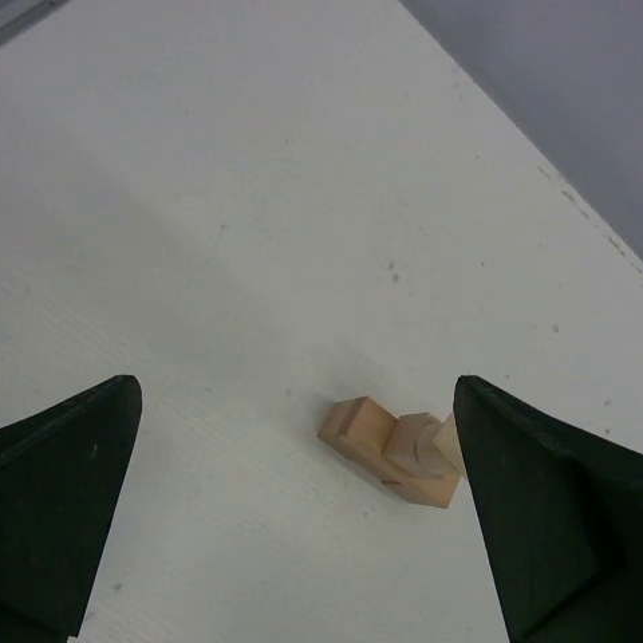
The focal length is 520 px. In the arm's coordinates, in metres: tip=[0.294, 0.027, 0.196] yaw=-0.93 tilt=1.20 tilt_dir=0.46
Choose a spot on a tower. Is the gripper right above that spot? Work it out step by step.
Tower: pixel (399, 453)
Going straight down, the gripper lands at: (171, 457)
Gap right in the picture: about 0.130 m
Gap up in the picture: about 0.003 m
Picture right, in the arm's axes = (cos(yaw), sin(yaw)) = (cos(-0.93), sin(-0.93)) = (0.598, -0.802)
Picture up, in the arm's axes = (-sin(yaw), cos(yaw)) = (0.802, 0.598)
Move = gap right * picture right + gap up * picture up = 0.130 * (0.598, -0.802) + 0.003 * (0.802, 0.598) = (0.080, -0.102) m
Target = tip + move = (0.294, 0.027) + (0.080, -0.102) = (0.374, -0.075) m
Length of the move = sqrt(0.080^2 + (-0.102)^2) = 0.130 m
Lined up (within 0.02 m)? 0.130 >= 0.02, so no
